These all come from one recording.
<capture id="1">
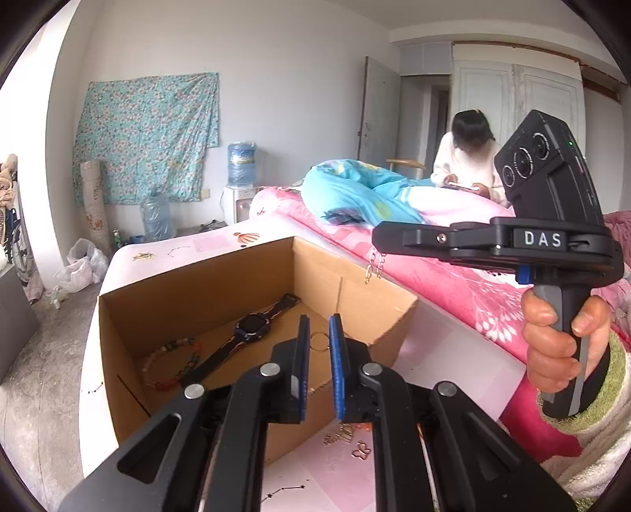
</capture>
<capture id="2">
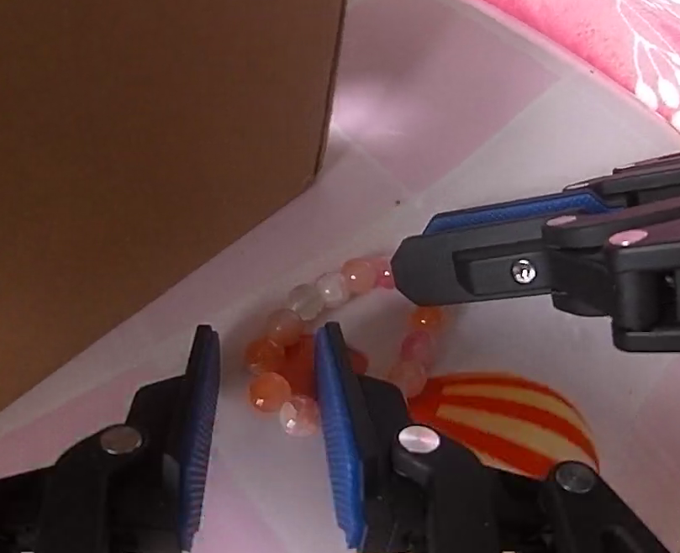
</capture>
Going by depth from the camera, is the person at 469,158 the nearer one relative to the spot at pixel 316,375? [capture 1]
no

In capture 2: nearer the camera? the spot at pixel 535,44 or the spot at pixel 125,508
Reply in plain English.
The spot at pixel 125,508, it seems.

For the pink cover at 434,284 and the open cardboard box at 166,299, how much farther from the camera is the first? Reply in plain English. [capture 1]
by 17.0 centimeters

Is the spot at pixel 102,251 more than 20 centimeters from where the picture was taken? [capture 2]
no

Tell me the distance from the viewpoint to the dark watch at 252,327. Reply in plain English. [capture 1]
Its depth is about 31.7 centimeters.

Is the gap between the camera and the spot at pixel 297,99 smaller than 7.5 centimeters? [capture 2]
no

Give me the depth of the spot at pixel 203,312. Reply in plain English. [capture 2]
About 12.9 centimeters.

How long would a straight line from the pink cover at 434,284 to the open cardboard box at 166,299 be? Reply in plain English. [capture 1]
About 44.7 centimeters apart.

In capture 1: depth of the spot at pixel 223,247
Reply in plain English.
Depth: 57.3 centimeters.

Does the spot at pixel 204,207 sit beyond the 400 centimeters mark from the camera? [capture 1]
no

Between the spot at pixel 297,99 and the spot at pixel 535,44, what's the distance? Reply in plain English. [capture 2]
About 15.7 centimeters.

